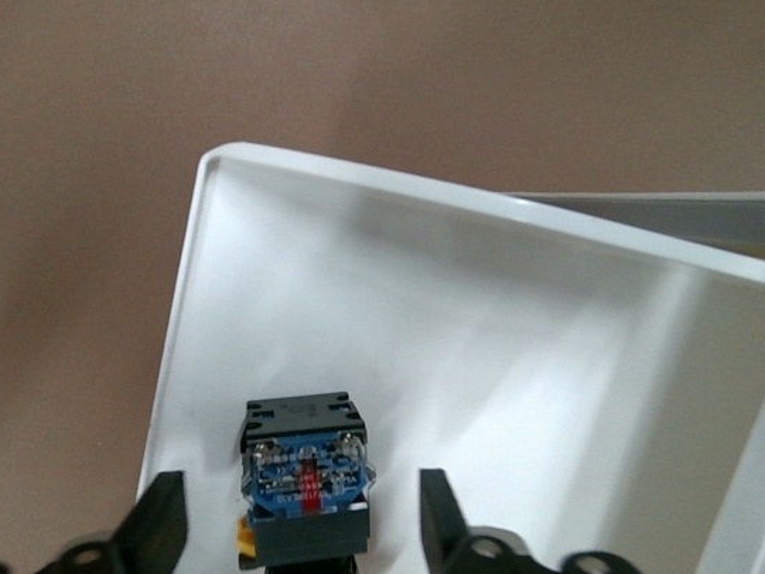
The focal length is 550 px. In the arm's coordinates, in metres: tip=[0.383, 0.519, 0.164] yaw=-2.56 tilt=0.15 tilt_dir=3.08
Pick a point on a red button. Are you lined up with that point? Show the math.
Red button: pixel (306, 479)
Spot straight below the gripper: (301, 491)
Offset right in the image ≈ 0.001 m
Offset up in the image ≈ 0.015 m
Image right, in the arm's axes = (cos(yaw), sin(yaw)) = (cos(-2.56), sin(-2.56)) = (-0.836, -0.549)
Image up, in the arm's axes = (-sin(yaw), cos(yaw)) = (0.549, -0.836)
Move = offset right · image right + offset up · image up = 0.001 · (-0.836, -0.549) + 0.015 · (0.549, -0.836) = (0.007, -0.013) m
New position = tip + move = (0.383, 0.519) + (0.007, -0.013) = (0.390, 0.506) m
Length of the move = √(0.007² + (-0.013)²) = 0.015 m
Lined up (within 0.02 m)? 0.015 < 0.02, so yes
